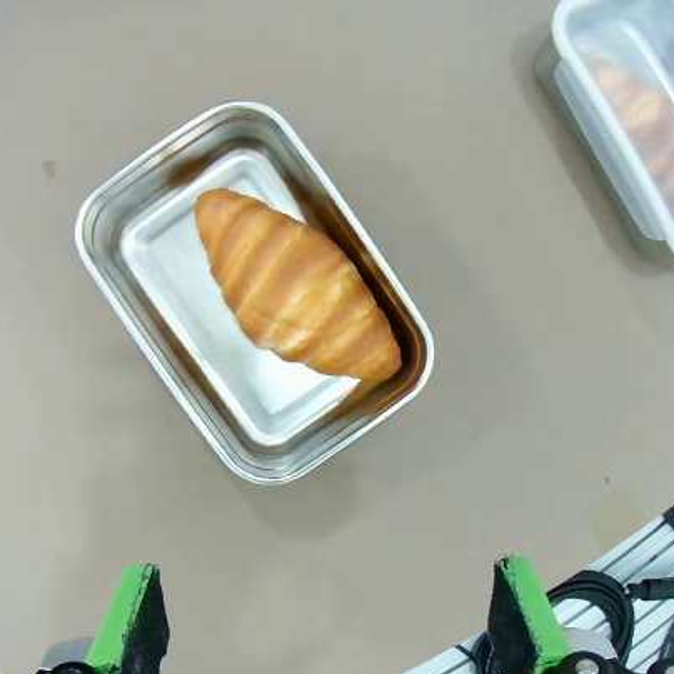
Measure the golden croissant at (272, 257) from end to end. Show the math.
True span ~ 12.3 cm
Opposite edges: (229, 190), (347, 374)
Span in the image = sqrt((347 - 229)**2 + (374 - 190)**2) = 219 px
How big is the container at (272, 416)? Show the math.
True span ~ 19.1 cm
Opposite edges: (153, 146), (355, 438)
Span in the image = sqrt((355 - 153)**2 + (438 - 146)**2) = 355 px
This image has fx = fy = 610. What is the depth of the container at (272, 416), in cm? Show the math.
Distance from the camera = focal length * true span / span in the image = 610 * 19.1 / 355 = 32.8 cm
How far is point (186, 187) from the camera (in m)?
0.34
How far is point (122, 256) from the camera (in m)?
0.35
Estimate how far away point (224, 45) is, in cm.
33.2
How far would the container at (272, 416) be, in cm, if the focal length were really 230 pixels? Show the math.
Distance from the camera = focal length * true span / span in the image = 230 * 19.1 / 355 = 12.4 cm
